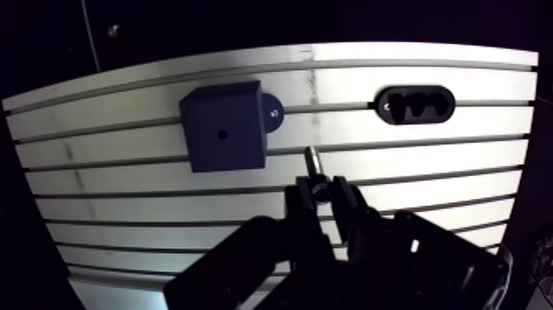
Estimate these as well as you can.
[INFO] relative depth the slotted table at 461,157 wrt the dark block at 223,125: 0.071 m
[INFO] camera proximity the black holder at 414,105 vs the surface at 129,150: the black holder at 414,105
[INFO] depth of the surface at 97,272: 0.494 m
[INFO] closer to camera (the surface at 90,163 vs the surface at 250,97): the surface at 250,97
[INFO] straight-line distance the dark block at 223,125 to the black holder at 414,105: 0.208 m
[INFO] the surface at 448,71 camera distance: 0.322 m
